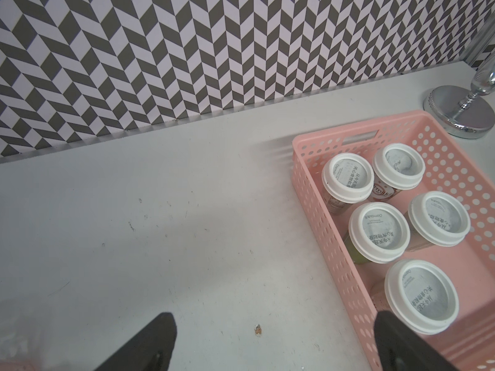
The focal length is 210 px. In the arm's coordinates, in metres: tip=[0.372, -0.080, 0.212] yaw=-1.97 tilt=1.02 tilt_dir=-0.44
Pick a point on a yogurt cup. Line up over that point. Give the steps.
Yogurt cup: at (398, 164)
Spot straight below the gripper: (255, 327)
Gap right in the image ≈ 0.217 m
Gap up in the image ≈ 0.204 m
Image right, in the arm's axes = (cos(yaw), sin(yaw)) = (cos(-1.97), sin(-1.97)) = (-0.389, -0.921)
Image up, in the arm's axes = (-sin(yaw), cos(yaw)) = (0.921, -0.389)
Move = gap right × image right + gap up × image up = 0.217 × (-0.389, -0.921) + 0.204 × (0.921, -0.389) = (0.103, -0.279) m
Target = tip + move = (0.372, -0.080) + (0.103, -0.279) = (0.475, -0.359) m
Length of the move = √(0.103² + (-0.279)²) = 0.297 m
Lined up to begin with (within 0.02 m)? 0.297 ≥ 0.02, so no
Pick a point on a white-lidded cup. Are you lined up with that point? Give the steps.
White-lidded cup: at (346, 174)
Spot straight below the gripper: (255, 327)
Gap right in the image ≈ 0.128 m
Gap up in the image ≈ 0.179 m
Image right, in the arm's axes = (cos(yaw), sin(yaw)) = (cos(-1.97), sin(-1.97)) = (-0.389, -0.921)
Image up, in the arm's axes = (-sin(yaw), cos(yaw)) = (0.921, -0.389)
Move = gap right × image right + gap up × image up = 0.128 × (-0.389, -0.921) + 0.179 × (0.921, -0.389) = (0.115, -0.188) m
Target = tip + move = (0.372, -0.080) + (0.115, -0.188) = (0.487, -0.268) m
Length of the move = √(0.115² + (-0.188)²) = 0.220 m
Lined up (within 0.02 m)? 0.220 ≥ 0.02, so no
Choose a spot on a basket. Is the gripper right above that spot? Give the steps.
Basket: at (493, 267)
Spot straight below the gripper: (255, 327)
Gap right in the image ≈ 0.355 m
Gap up in the image ≈ 0.073 m
Image right, in the arm's axes = (cos(yaw), sin(yaw)) = (cos(-1.97), sin(-1.97)) = (-0.389, -0.921)
Image up, in the arm's axes = (-sin(yaw), cos(yaw)) = (0.921, -0.389)
Move = gap right × image right + gap up × image up = 0.355 × (-0.389, -0.921) + 0.073 × (0.921, -0.389) = (-0.071, -0.355) m
Target = tip + move = (0.372, -0.080) + (-0.071, -0.355) = (0.301, -0.435) m
Length of the move = √((-0.071)² + (-0.355)²) = 0.362 m
Lined up (within 0.02 m)? 0.362 ≥ 0.02, so no
